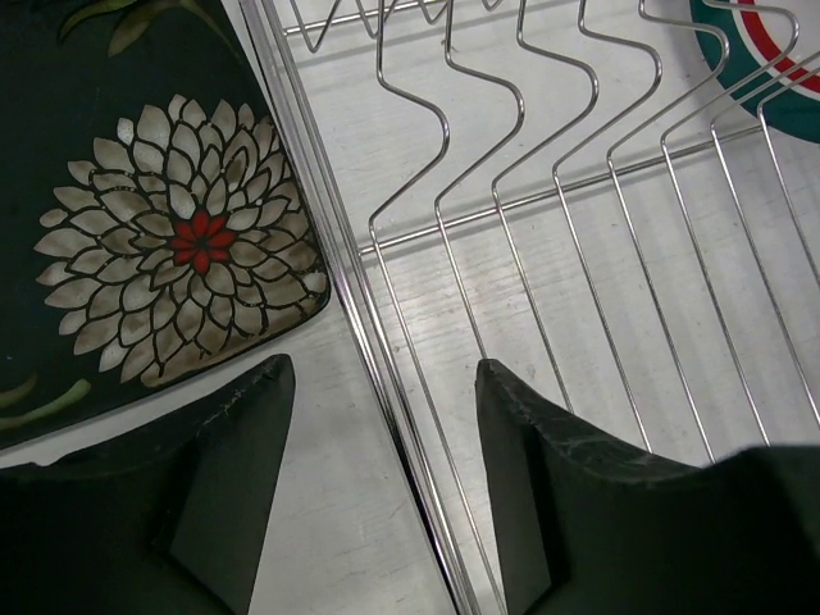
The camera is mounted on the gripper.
Operator: What is the projected distance from the fingertips to the dish rack near 545,195 along the approach direction?
Robot: 13.7 centimeters
Operator: lateral offset of the dish rack near 545,195 from the gripper fingers?
Robot: right: 8.2 centimeters
